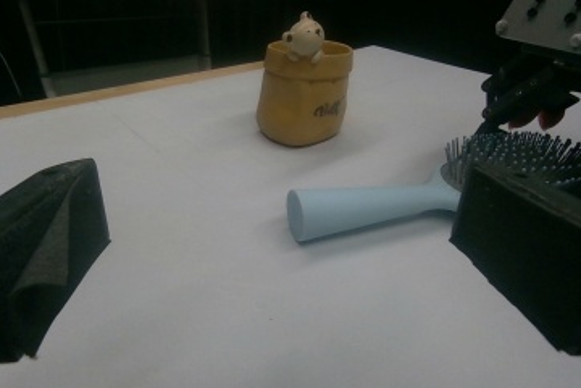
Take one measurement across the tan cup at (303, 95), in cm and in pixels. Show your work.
Physical span ≈ 7.1 cm
Edge pixels: (296, 146), (308, 60)
Span in the image = sqrt((308 - 296)^2 + (146 - 60)^2) = 87 px
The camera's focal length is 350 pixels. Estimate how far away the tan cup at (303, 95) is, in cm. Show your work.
Distance from the camera = focal length * physical span / span in the image = 350 * 7.1 / 87 = 28.6 cm
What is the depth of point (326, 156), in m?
0.303
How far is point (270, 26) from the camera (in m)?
1.882
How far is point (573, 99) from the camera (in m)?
0.245
